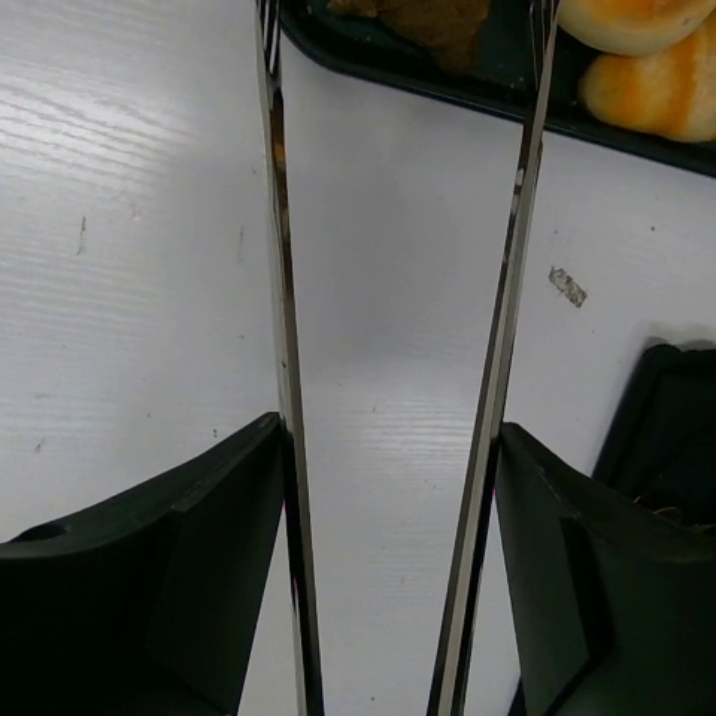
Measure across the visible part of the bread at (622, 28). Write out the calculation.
Actual size: about 5.4 cm
Edge pixels: (561, 28), (697, 28)
Size in the image = 697 - 561 = 136 px
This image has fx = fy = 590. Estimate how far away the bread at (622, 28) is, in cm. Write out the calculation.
Depth = focal length * actual size / size in the image = 590 * 5.4 / 136 = 23.4 cm
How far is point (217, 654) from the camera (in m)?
0.098
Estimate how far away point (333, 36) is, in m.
0.243
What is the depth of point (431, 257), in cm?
29.6
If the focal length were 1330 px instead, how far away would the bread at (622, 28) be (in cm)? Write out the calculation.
Depth = focal length * actual size / size in the image = 1330 * 5.4 / 136 = 52.8 cm
